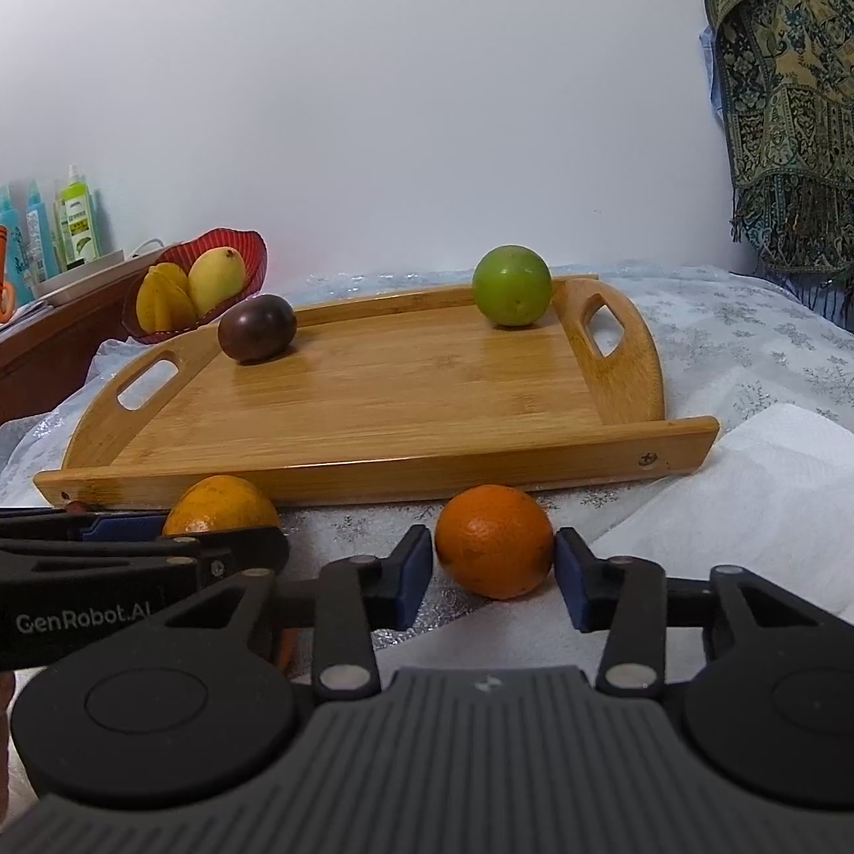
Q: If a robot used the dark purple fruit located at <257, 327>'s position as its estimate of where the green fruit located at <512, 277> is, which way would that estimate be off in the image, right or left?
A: Left.
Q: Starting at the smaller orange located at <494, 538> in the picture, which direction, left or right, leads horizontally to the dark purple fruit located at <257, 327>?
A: Left.
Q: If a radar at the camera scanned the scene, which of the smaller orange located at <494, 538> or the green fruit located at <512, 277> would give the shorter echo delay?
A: The smaller orange.
